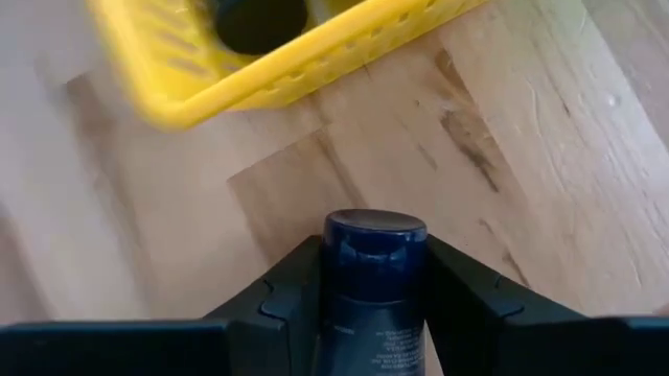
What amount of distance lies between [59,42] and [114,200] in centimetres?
6.7

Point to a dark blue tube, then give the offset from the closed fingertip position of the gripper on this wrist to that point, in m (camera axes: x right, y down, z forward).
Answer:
(372, 274), offset (-0.003, 0.002, -0.028)

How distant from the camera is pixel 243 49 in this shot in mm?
101

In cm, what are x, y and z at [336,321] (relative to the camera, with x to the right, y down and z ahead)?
(-0.1, 3.3, 8.4)

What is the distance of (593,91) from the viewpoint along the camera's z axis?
107mm

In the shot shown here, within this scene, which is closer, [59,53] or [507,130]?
[507,130]

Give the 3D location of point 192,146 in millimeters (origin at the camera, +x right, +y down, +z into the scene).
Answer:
(-54, -15, 123)

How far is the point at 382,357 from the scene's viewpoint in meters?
0.082

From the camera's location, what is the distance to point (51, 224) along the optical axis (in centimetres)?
13.4

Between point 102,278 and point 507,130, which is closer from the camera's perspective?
point 507,130

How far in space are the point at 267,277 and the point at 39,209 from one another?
0.123 metres

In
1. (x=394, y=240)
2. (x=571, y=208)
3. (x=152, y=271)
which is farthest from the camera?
(x=152, y=271)

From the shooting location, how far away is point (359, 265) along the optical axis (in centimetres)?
8.1

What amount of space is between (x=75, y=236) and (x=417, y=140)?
138 millimetres

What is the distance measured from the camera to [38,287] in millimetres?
135

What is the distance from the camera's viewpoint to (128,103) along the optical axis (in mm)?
128

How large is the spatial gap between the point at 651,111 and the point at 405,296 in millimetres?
98

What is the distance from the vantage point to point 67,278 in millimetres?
134
